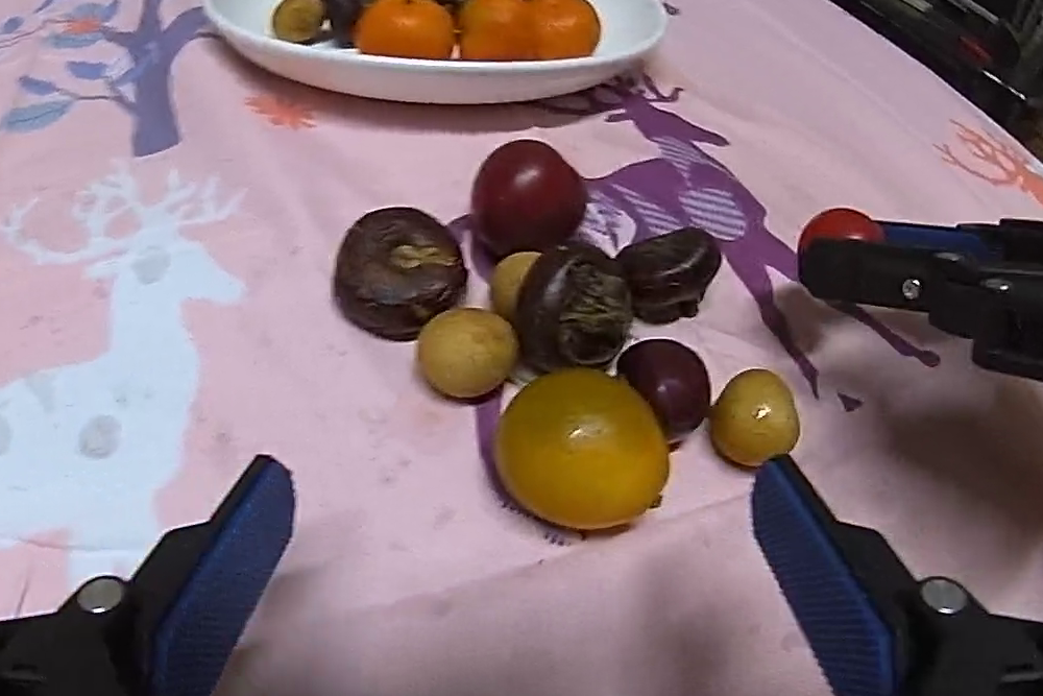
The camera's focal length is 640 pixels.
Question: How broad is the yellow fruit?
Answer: ~41 mm

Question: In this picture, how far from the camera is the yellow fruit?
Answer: ~138 mm

